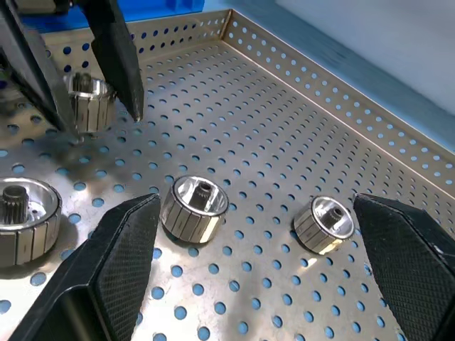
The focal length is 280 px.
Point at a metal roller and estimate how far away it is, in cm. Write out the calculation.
Position in the image: (195, 207)
Edge pixels: (166, 198), (222, 220)
Apparent size = sqrt((222 - 166)^2 + (220 - 198)^2) = 60 px
Actual size: about 3.4 cm
Distance from the camera = focal length * actual size / apparent size = 280 * 3.4 / 60 = 15.9 cm
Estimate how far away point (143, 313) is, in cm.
13.2
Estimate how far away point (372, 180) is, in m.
0.29
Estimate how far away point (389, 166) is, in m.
0.32
